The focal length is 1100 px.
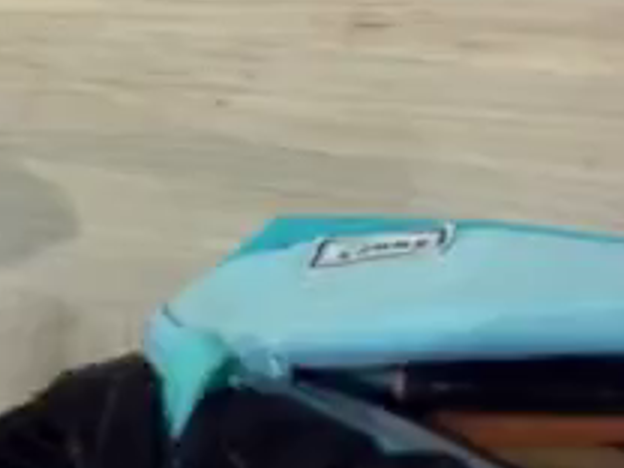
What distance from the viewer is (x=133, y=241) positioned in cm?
34.4

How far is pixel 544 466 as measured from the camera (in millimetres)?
238

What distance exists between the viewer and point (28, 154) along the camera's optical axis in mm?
359

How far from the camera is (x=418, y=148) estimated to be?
328 millimetres

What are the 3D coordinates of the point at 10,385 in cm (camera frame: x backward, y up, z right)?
(-34.4, -4.9, -9.7)

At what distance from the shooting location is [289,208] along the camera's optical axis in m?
0.34

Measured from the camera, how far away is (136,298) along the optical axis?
0.34 metres

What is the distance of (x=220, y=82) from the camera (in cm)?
34.7

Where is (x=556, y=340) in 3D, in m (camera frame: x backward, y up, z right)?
(-0.210, -0.020, 0.044)

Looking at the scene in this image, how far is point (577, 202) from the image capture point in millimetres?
314

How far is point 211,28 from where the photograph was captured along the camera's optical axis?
0.35m

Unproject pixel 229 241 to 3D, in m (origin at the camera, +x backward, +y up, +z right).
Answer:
(-0.337, -0.002, -0.026)
